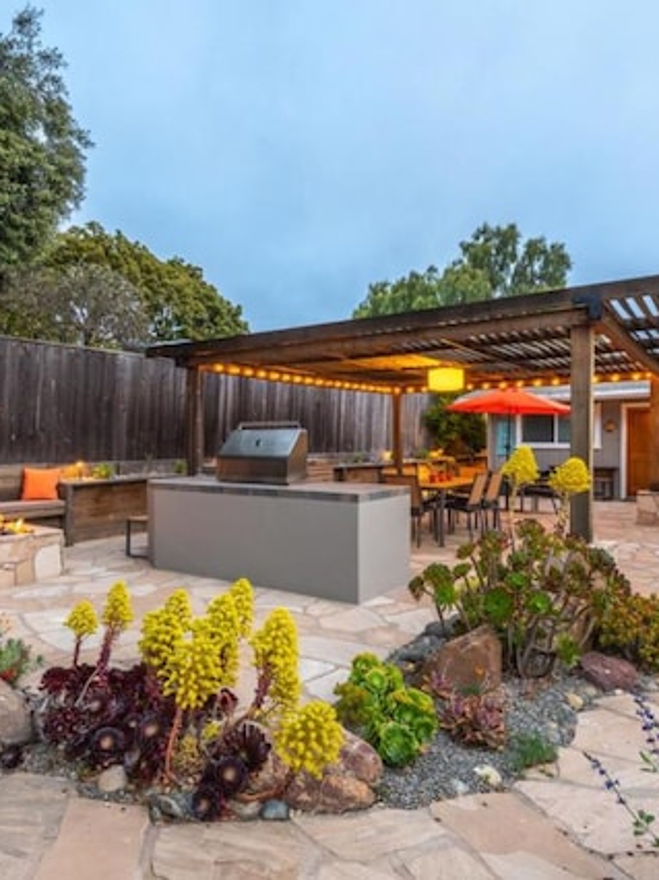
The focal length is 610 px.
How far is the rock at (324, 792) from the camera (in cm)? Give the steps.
Opposite edges: (286, 799), (374, 787)
True span ≈ 30.1 cm
Span in pixels = √((374 - 286)² + (799 - 787)²) = 89 px
Distance = focal length · true span / span in pixels = 610 · 30.1 / 89 = 206.3 cm
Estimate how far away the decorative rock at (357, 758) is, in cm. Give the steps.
Opposite edges: (339, 753), (383, 771)
True span ≈ 17.3 cm
Span in pixels = √((383 - 339)² + (771 - 753)²) = 48 px
Distance = focal length · true span / span in pixels = 610 · 17.3 / 48 = 219.9 cm
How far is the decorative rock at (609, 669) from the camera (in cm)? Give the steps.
Opposite edges: (578, 665), (640, 683)
True span ≈ 32.6 cm
Span in pixels = √((640 - 578)² + (683 - 665)²) = 65 px
Distance = focal length · true span / span in pixels = 610 · 32.6 / 65 = 305.9 cm
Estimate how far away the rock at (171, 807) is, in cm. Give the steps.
Opposite edges: (149, 807), (187, 807)
True span ≈ 12.5 cm
Span in pixels = 187 - 149 = 38 px
Distance = focal length · true span / span in pixels = 610 · 12.5 / 38 = 200.7 cm
